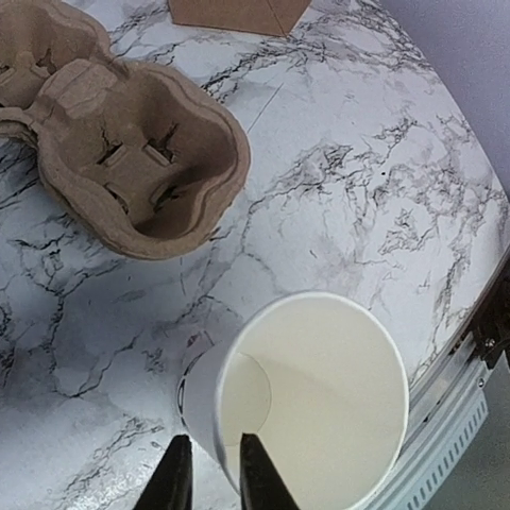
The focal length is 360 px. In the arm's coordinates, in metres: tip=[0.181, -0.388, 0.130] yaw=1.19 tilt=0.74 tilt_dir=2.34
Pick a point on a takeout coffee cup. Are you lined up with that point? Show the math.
Takeout coffee cup: at (310, 377)
Spot straight below the gripper: (147, 394)
Error right in the image ≈ 0.069 m
Error up in the image ≈ 0.013 m
Image right, in the arm's axes = (cos(yaw), sin(yaw)) = (cos(1.19), sin(1.19)) = (0.372, 0.928)
Image up, in the arm's axes = (-sin(yaw), cos(yaw)) = (-0.928, 0.372)
Move = error right · image right + error up · image up = 0.069 · (0.372, 0.928) + 0.013 · (-0.928, 0.372) = (0.014, 0.069) m
Goal = tip + move = (0.181, -0.388) + (0.014, 0.069) = (0.195, -0.319) m
Length of the move = √(0.014² + 0.069²) = 0.070 m
Lined up (within 0.02 m)? 0.070 ≥ 0.02, so no
